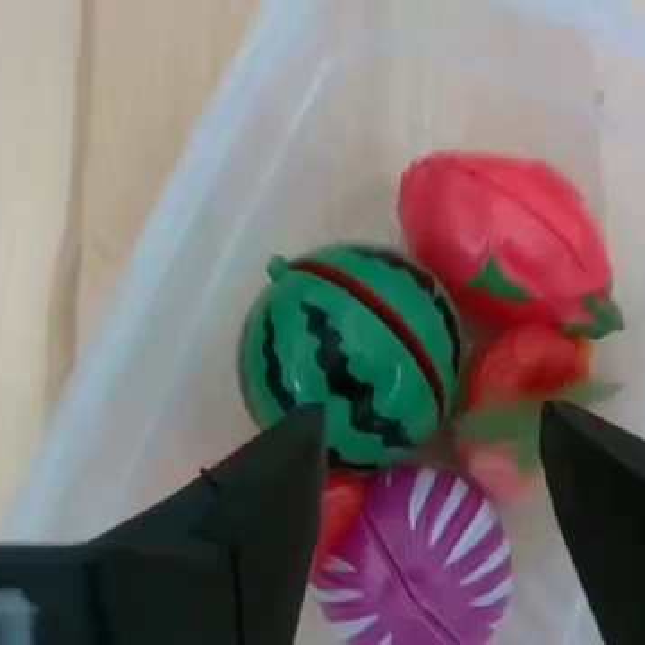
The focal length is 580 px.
Query: Please report the distance between the fingertips and the purple ball at column 420, row 545. Give it in inches. Return JSON.
Result: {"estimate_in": 2.0}
Query: How much do the fingers need to go left or right to get in line with the green striped ball at column 348, row 350 in inches? Return JSON. Positive means right.
Result: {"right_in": -0.7}
Query: Relative to the claw's center line in the wrist camera, how far up or down is the green striped ball at column 348, row 350 in inches? Return JSON. Positive means down.
Result: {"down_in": -0.1}
